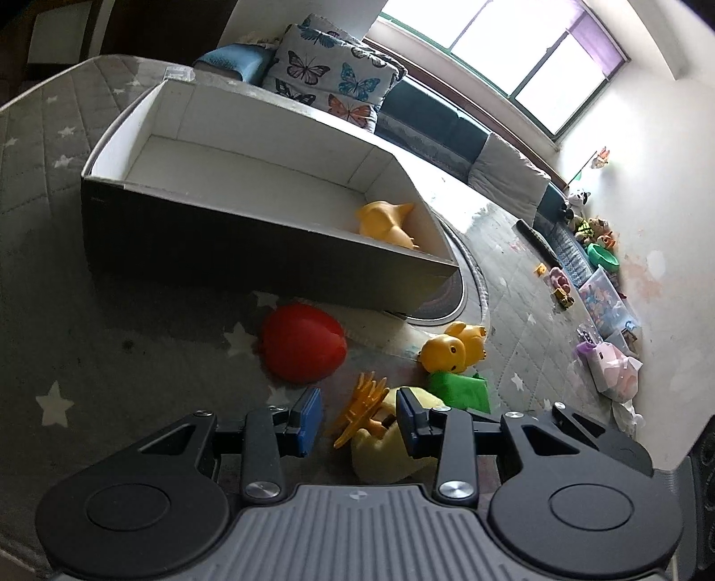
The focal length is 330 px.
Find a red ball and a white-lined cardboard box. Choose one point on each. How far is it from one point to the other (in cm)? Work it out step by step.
Red ball: at (304, 346), depth: about 20.0 cm
White-lined cardboard box: at (204, 184), depth: about 26.0 cm
Offset in the image plane: about 17.3 cm
Depth offset = 26.0 - 20.0 = 6.0 cm
Distance = sqrt(offset in the image plane^2 + depth offset^2) = sqrt(17.3^2 + 6.0^2) = 18.3 cm
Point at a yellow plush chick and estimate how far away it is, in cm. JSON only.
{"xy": [455, 350], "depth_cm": 25.5}
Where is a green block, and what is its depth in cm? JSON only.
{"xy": [460, 392], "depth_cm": 23.9}
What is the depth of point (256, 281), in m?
0.223
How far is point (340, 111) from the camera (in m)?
1.358
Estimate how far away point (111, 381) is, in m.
0.145
